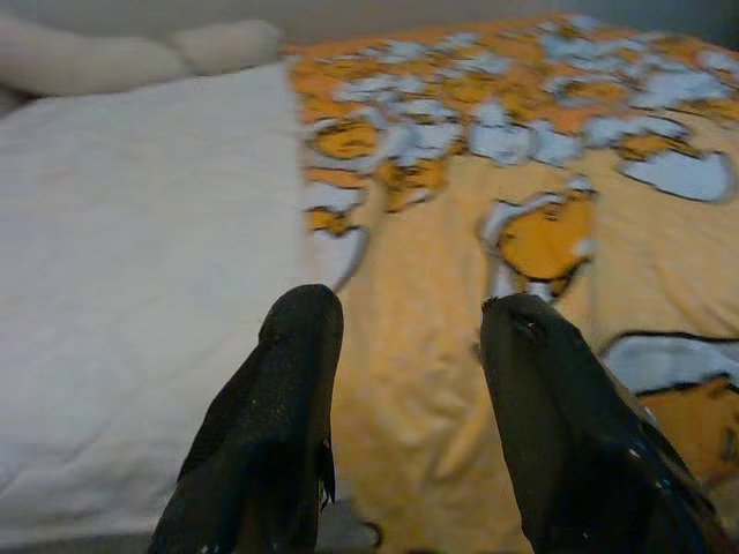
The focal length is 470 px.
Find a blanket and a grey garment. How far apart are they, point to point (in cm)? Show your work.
Blanket: at (550, 156), depth ≈ 60.1 cm
Grey garment: at (648, 362), depth ≈ 40.0 cm
Offset across the image ≈ 23.2 cm
Depth offset = 60.1 - 40.0 = 20.1 cm
Distance = √(offset across the image² + depth offset²) = √(23.2² + 20.1²) = 30.7 cm
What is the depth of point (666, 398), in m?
0.397
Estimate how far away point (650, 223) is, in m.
0.485
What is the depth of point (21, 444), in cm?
39.8
